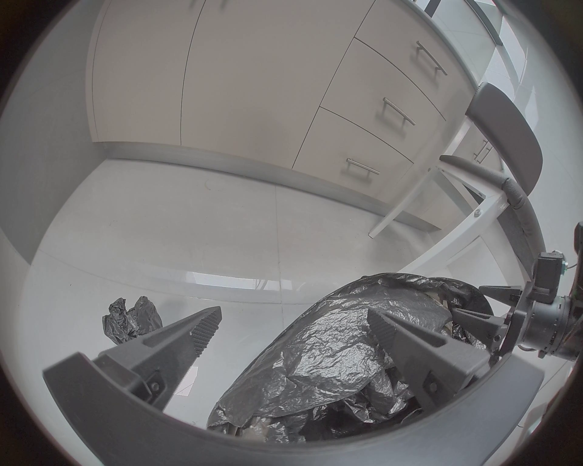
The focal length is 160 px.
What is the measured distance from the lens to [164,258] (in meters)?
0.30

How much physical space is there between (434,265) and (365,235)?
441 millimetres

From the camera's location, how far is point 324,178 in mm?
561

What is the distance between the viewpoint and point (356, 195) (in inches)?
27.53

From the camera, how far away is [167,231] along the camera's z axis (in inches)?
13.39

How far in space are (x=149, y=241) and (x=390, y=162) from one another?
2.661 ft

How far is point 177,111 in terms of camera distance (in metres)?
0.31

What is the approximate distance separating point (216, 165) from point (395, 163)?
68.6cm

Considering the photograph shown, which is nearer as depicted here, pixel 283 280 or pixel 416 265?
pixel 416 265

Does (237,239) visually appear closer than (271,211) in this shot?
Yes

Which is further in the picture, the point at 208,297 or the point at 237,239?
the point at 237,239

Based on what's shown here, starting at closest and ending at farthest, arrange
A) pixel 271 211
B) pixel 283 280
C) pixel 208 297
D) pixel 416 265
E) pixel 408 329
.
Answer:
1. pixel 408 329
2. pixel 416 265
3. pixel 208 297
4. pixel 283 280
5. pixel 271 211

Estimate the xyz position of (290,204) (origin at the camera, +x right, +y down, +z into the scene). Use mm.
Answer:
(-3, -107, 580)

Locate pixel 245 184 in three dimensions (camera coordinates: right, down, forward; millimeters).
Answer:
(-169, -180, 558)

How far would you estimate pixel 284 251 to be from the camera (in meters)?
0.44

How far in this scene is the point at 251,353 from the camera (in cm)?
25.8

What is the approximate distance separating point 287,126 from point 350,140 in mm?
208

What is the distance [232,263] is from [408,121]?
696 millimetres

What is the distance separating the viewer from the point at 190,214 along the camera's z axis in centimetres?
39.6

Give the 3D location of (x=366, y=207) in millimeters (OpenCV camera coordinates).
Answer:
(393, -138, 772)

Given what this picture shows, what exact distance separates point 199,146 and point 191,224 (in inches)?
9.96

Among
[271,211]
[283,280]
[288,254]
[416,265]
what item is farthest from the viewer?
[271,211]

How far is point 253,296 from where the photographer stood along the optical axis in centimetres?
33.3
